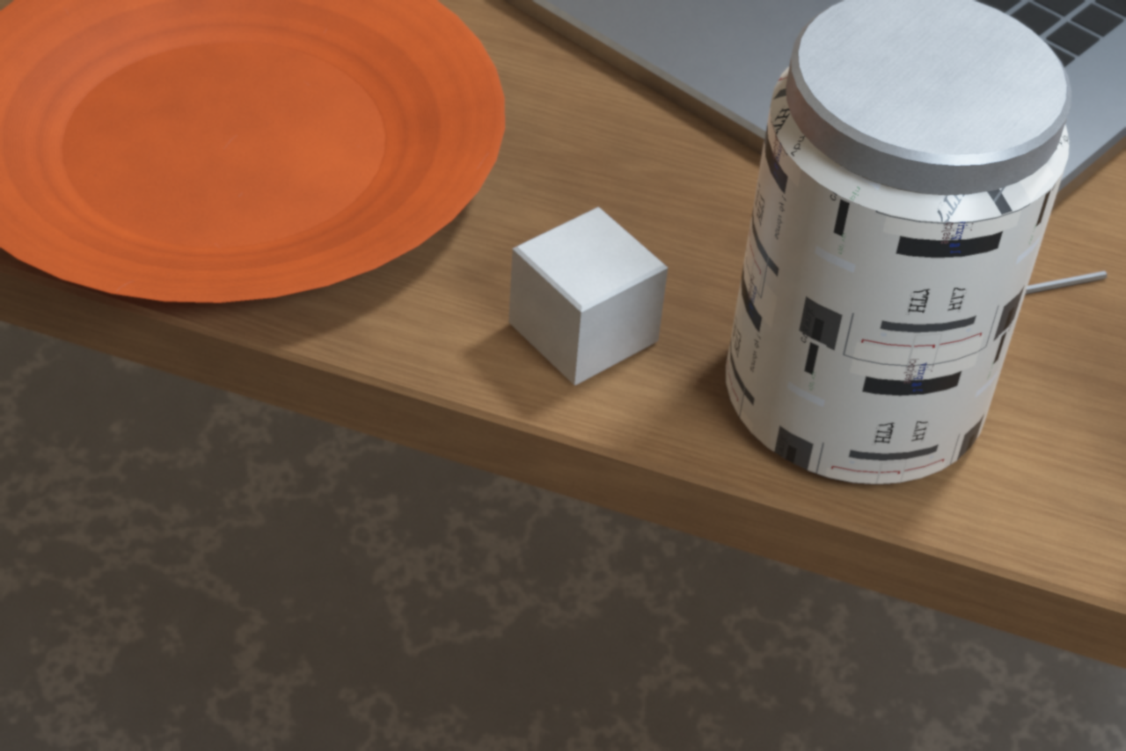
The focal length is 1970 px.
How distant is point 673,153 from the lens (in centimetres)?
76.4

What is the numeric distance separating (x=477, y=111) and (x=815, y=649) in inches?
41.26

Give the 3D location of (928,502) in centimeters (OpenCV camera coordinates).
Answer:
(12.0, 4.2, 64.7)

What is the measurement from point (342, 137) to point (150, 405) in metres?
1.153

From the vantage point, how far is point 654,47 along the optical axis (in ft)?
2.594

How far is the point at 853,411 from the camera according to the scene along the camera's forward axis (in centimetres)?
62.1

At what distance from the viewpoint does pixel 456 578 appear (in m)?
1.738

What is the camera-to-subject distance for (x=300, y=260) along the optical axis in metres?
0.692

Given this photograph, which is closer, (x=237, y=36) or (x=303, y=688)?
(x=237, y=36)

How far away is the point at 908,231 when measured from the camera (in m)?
0.565

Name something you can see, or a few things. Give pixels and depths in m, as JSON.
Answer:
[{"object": "jar", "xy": [894, 233], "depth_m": 0.566}, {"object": "plate", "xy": [237, 140], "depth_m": 0.748}]

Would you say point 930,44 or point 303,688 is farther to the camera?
point 303,688

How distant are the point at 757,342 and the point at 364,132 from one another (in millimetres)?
203

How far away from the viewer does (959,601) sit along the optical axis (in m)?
0.645

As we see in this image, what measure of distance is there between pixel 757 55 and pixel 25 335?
4.184 ft

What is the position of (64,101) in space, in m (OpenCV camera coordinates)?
(-0.191, -0.105, 0.755)

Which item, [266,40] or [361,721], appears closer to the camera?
[266,40]

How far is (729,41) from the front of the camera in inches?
31.34
